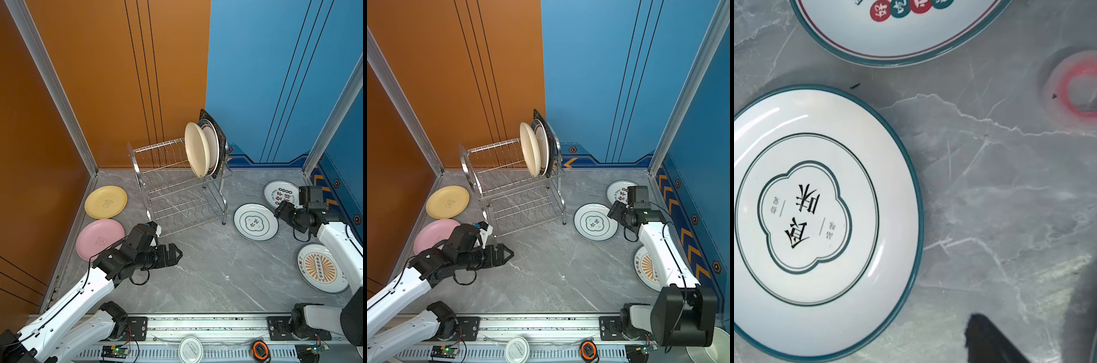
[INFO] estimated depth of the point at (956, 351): 0.244 metres
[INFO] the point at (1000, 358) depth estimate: 0.084 metres
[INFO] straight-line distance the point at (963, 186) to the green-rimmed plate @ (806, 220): 0.129 metres
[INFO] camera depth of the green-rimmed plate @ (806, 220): 0.254 metres
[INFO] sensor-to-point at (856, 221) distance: 0.248 metres
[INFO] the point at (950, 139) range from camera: 0.248 metres
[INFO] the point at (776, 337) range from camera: 0.241 metres
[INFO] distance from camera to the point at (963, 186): 0.246 metres
